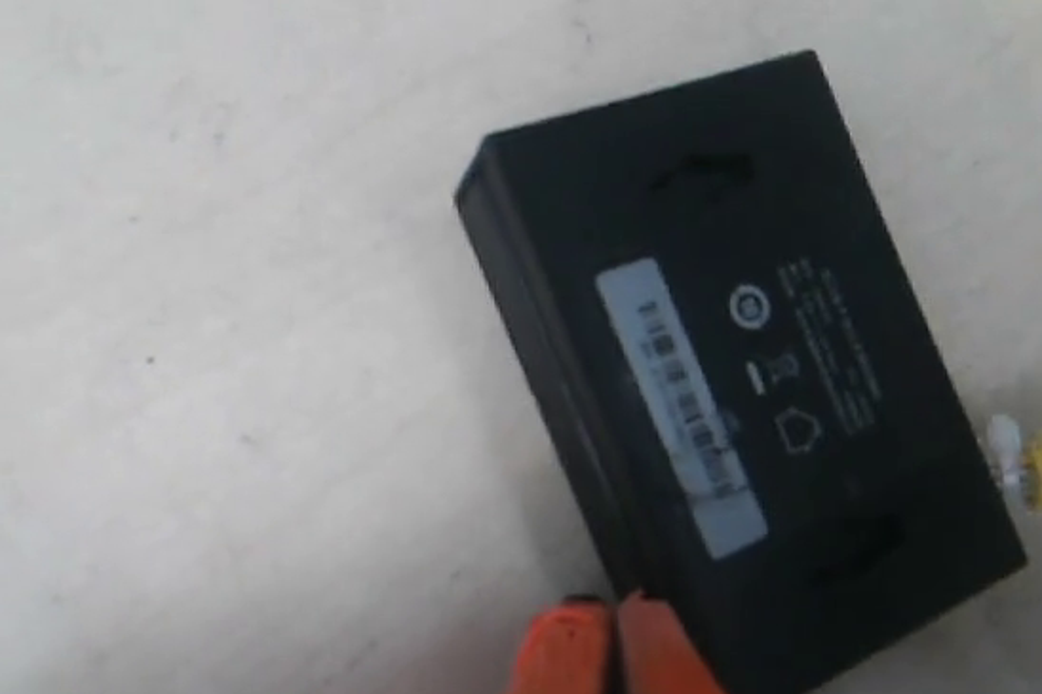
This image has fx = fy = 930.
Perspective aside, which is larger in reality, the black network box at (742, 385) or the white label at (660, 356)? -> the black network box
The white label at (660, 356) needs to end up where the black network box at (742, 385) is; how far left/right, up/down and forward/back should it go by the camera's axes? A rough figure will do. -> 1 cm right / 0 cm down / 0 cm forward
